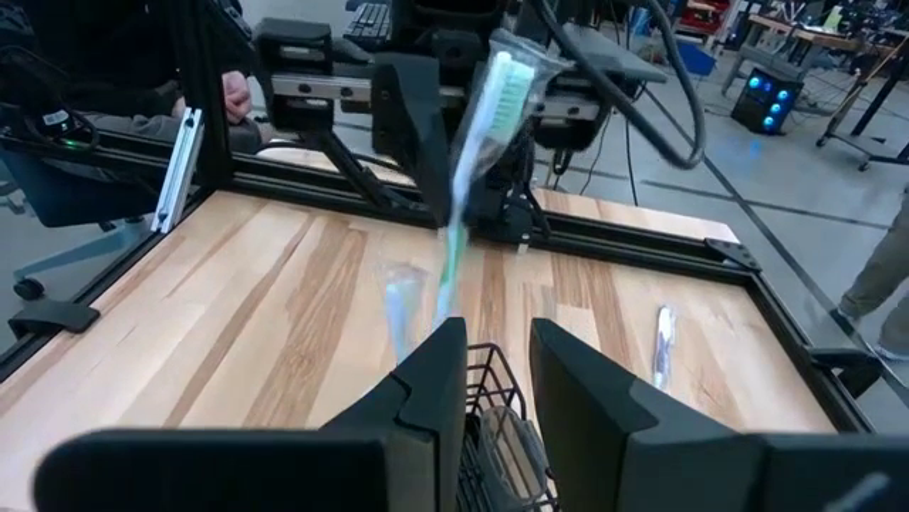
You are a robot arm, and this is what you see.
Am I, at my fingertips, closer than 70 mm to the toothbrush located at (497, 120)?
No.
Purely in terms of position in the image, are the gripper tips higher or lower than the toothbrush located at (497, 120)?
Lower.
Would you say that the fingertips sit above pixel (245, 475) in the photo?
Yes.
